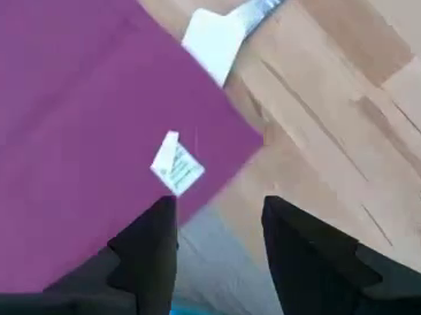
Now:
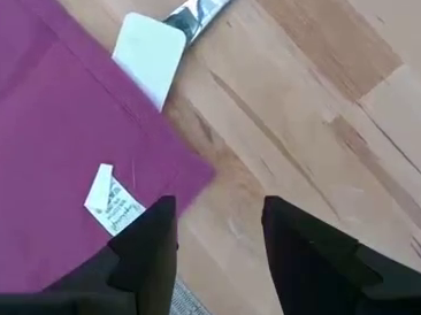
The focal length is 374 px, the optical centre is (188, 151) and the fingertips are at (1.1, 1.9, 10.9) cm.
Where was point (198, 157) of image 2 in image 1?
[249, 128]
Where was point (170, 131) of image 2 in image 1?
[228, 105]
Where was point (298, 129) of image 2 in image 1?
[331, 106]
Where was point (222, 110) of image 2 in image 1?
[270, 90]
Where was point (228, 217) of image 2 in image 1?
[272, 178]
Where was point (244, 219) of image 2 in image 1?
[285, 179]
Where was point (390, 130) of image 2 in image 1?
[406, 109]
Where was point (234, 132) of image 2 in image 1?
[279, 108]
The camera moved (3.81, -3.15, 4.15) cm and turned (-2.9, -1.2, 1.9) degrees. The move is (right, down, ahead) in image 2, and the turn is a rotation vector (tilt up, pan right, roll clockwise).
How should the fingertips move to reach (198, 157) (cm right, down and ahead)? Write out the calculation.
In image 1: (249, 128)
Lens distortion: small
Corrected for the turn = (249, 128) rotated by (2.9, 1.2, -1.9) degrees = (256, 107)
Parallax in x = 256 − 198 = 58 px
Pixels from centre = 256 − 188 = 68 px
Depth = (focal length × move right − pixels from centre × move ahead) / parallax = (374 × 3.81 − 68 × 4.15) / 58 = (1424.94 − 282.2) / 58 = 1142.74 / 58 = 19.7 cm
Right of the camera = (x − centre x) × depth / focal length = (198 − 188) × 19.7 / 374 = 0.5 cm
Down from the camera = (y − centre y) × depth / focal length = (157 − 151) × 19.7 / 374 = 0.3 cm
From the fingertips = (right, down, depth) − fingertips = (0.5, 0.3, 19.7) − (1.1, 1.9, 10.9) = (-0.6, -1.6, 8.8) cm
Would closing now pinch that exact spot? no
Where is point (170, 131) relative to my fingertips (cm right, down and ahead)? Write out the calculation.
In image 1: (228, 105)
Lens distortion: small
Corrected for the turn = (228, 105) rotated by (2.9, 1.2, -1.9) degrees = (234, 84)
Parallax in x = 234 − 170 = 64 px
Pixels from centre = 234 − 188 = 46 px
Depth = (focal length × move right − pixels from centre × move ahead) / parallax = (374 × 3.81 − 46 × 4.15) / 64 = (1424.94 − 190.9) / 64 = 1234.04 / 64 = 19.3 cm
Right of the camera = (x − centre x) × depth / focal length = (170 − 188) × 19.3 / 374 = -0.9 cm
Down from the camera = (y − centre y) × depth / focal length = (131 − 151) × 19.3 / 374 = -1.0 cm
From the fingertips = (right, down, depth) − fingertips = (-0.9, -1.0, 19.3) − (1.1, 1.9, 10.9) = (-2.0, -2.9, 8.4) cm
Would closing now pinch that exact spot? no
